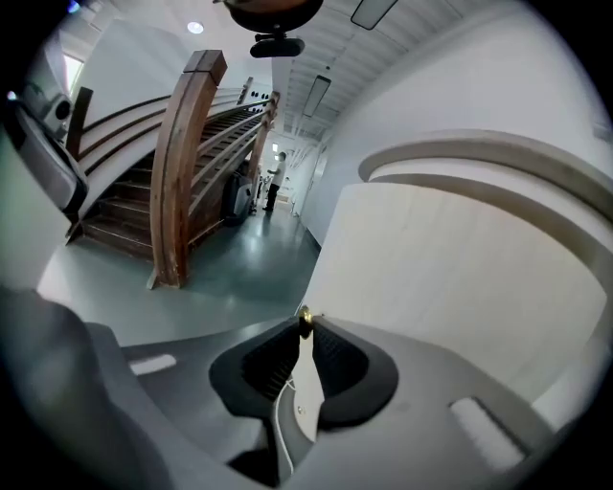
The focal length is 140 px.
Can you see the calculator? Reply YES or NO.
NO.

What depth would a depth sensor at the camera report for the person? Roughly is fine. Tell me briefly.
Somewhere near 3.4 m.

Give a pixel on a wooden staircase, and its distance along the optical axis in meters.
(181,162), 0.5 m

